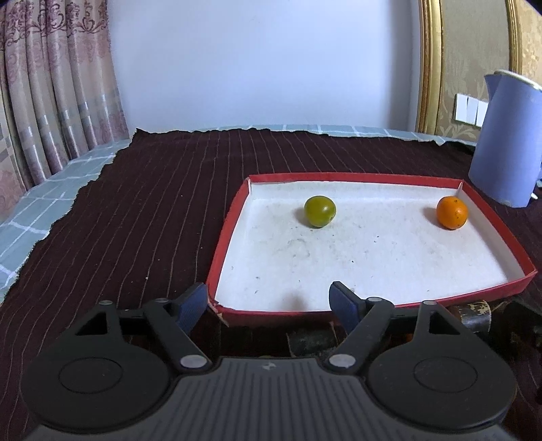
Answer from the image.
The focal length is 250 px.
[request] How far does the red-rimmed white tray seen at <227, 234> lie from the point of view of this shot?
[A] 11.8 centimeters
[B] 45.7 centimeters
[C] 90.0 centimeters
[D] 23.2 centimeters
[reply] [D]
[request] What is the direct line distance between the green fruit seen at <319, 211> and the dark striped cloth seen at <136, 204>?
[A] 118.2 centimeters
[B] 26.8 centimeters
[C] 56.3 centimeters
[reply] [B]
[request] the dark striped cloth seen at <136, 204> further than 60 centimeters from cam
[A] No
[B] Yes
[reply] [A]
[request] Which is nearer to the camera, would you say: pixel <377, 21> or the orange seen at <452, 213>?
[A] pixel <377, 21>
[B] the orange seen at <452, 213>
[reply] [B]
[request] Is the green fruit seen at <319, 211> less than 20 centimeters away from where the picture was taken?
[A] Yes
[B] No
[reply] [B]
